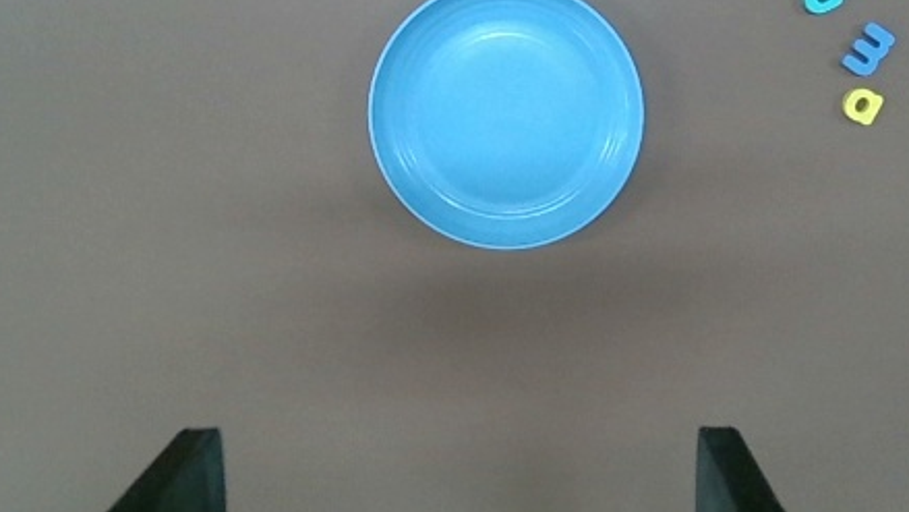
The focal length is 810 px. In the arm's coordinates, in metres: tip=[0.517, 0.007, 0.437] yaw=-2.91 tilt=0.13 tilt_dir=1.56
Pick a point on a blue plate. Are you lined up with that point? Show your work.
Blue plate: pixel (504, 92)
Where the gripper would land: (517, 98)
Error right in the picture ~ -0.010 m
Error up in the picture ~ 0.004 m
Picture right, in the arm's axes = (cos(yaw), sin(yaw)) = (cos(-2.91), sin(-2.91)) = (-0.973, -0.230)
Picture up, in the arm's axes = (-sin(yaw), cos(yaw)) = (0.230, -0.973)
Move = error right * picture right + error up * picture up = -0.010 * (-0.973, -0.230) + 0.004 * (0.230, -0.973) = (0.011, -0.002) m
New position = tip + move = (0.517, 0.007) + (0.011, -0.002) = (0.528, 0.005) m
Length of the move = sqrt(0.011**2 + (-0.002)**2) = 0.011 m
Lined up (within 0.02 m)? 0.011 < 0.02, so yes
